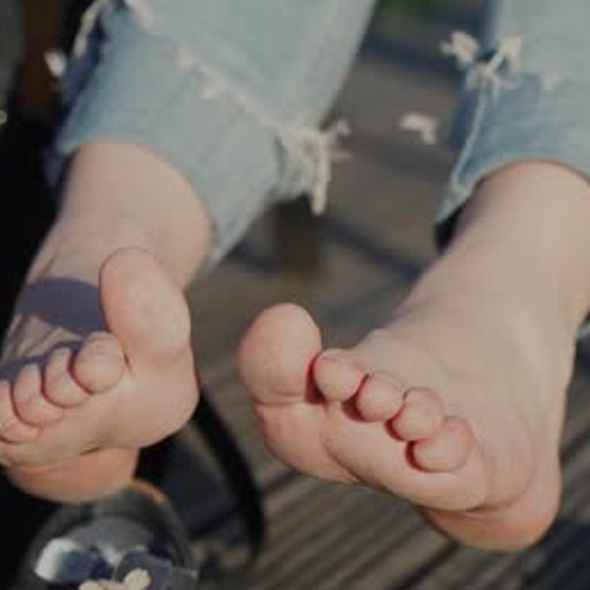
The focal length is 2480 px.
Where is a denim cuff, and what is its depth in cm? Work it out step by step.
Pixel: (171, 120)
Edges: (81, 49), (269, 203)
Size in the image = sqrt((269 - 81)^2 + (203 - 49)^2) = 243 px
True size ≈ 12.4 cm
Distance = focal length * true size / size in the image = 2480 * 12.4 / 243 = 126.6 cm
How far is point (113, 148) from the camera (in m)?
1.25
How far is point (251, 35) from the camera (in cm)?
128.0
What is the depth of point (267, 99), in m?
1.29
